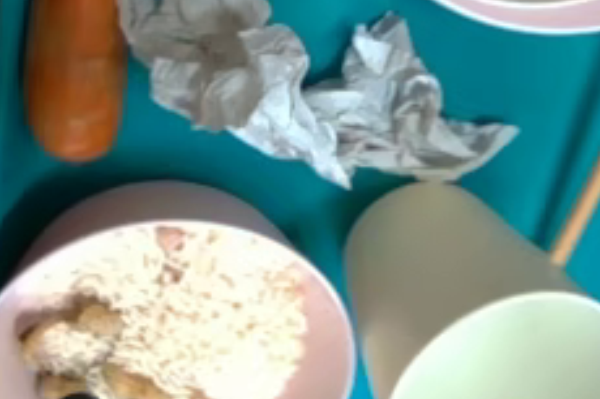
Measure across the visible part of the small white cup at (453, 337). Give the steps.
True size ≈ 6.3 cm
Opposite edges: (369, 371), (574, 289)
Apparent size = √((574 - 369)² + (371 - 289)²) = 221 px
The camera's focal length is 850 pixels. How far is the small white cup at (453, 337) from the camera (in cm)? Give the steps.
Distance from the camera = focal length × true size / apparent size = 850 × 6.3 / 221 = 24.2 cm
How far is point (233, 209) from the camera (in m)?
0.270
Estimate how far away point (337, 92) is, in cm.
26.3
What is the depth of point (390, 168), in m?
0.286
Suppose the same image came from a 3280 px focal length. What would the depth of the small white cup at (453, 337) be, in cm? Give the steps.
Distance from the camera = focal length × true size / apparent size = 3280 × 6.3 / 221 = 93.5 cm
